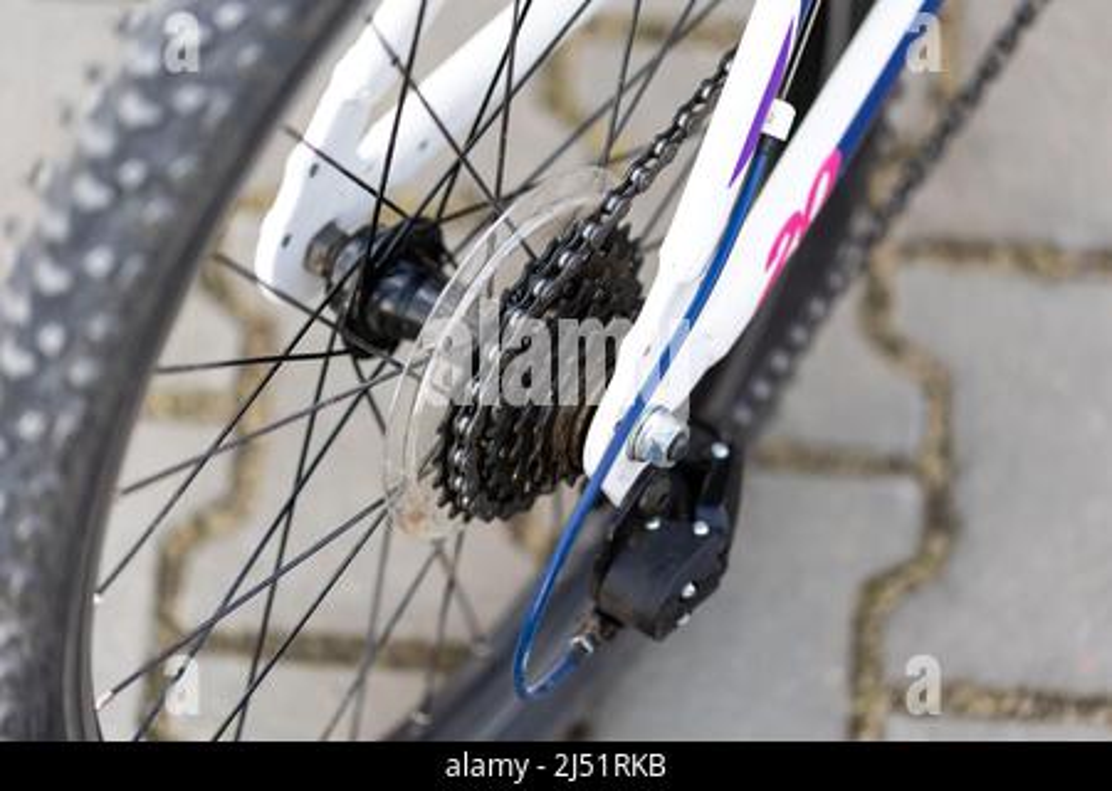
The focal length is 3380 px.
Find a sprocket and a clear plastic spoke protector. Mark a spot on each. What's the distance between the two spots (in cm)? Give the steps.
Sprocket: pixel (547, 423), depth ≈ 130.4 cm
Clear plastic spoke protector: pixel (470, 342), depth ≈ 126.7 cm
Difference in the image plane ≈ 4.2 cm
Depth difference = 130.4 − 126.7 = 3.7 cm
Distance = √(difference in the image plane² + depth difference²) = √(4.2² + 3.7²) = 5.6 cm
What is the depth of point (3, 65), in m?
1.752
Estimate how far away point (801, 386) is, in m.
1.657
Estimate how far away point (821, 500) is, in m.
1.626
